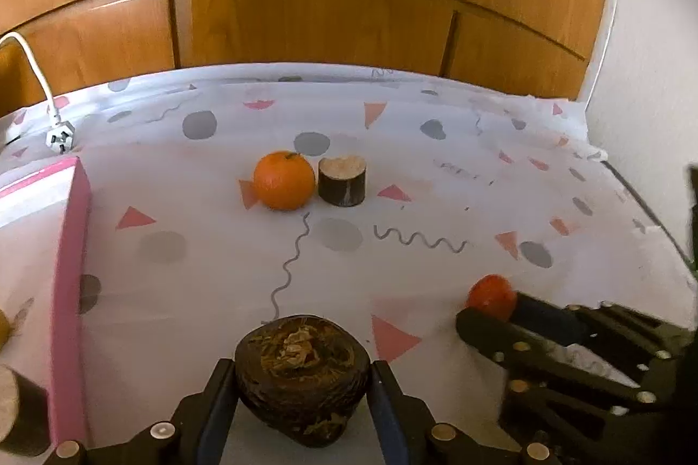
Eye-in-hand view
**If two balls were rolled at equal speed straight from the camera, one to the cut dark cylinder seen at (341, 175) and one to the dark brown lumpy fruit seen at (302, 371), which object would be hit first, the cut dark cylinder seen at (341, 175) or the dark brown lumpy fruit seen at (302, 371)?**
The dark brown lumpy fruit

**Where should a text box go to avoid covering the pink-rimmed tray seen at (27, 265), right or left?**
Right

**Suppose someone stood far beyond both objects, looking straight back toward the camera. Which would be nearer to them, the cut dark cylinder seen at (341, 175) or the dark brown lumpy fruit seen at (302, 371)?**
The cut dark cylinder

